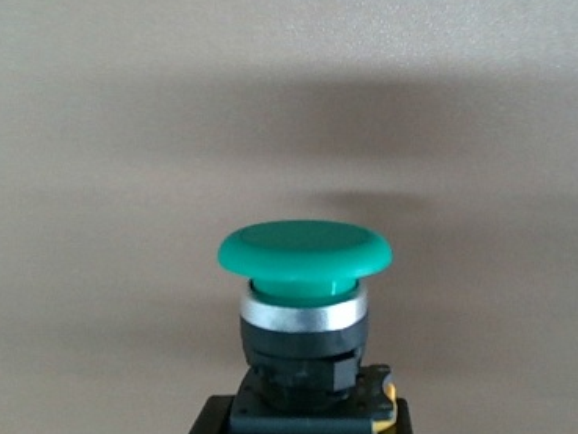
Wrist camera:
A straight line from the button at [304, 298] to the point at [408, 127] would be ten centimetres long.
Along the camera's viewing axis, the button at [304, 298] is fourteen centimetres out.
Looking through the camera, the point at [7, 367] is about twenty-seven centimetres away.
